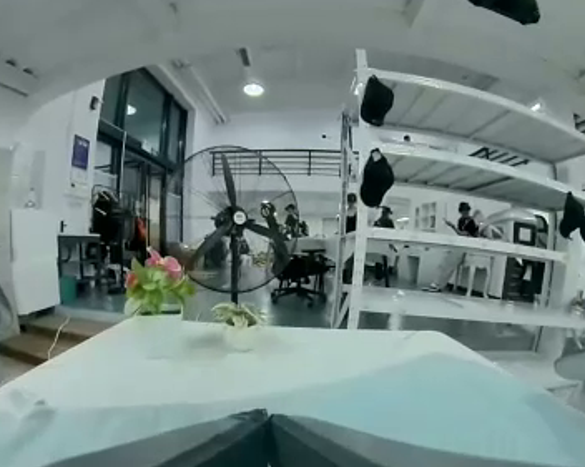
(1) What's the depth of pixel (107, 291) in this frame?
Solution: 2678mm
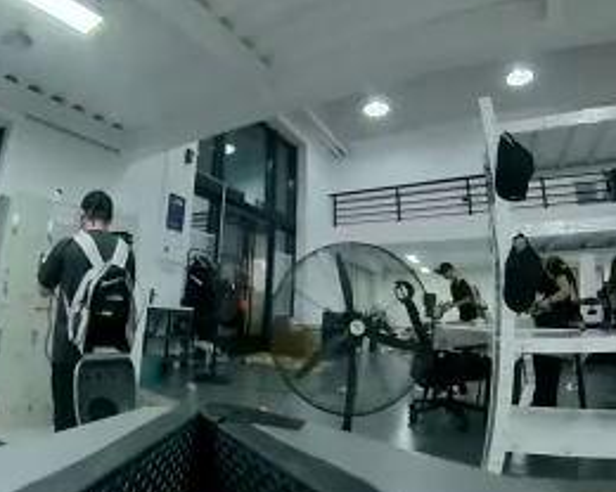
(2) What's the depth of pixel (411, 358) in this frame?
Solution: 1652mm
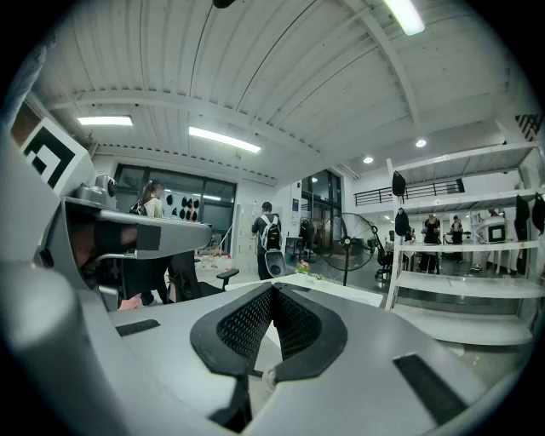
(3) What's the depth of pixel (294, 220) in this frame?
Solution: 4513mm
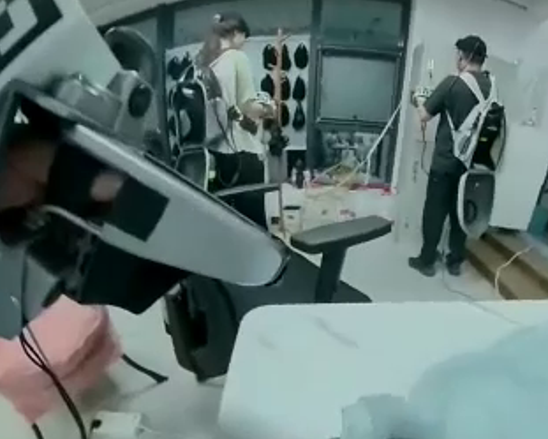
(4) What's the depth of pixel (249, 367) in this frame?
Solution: 181mm
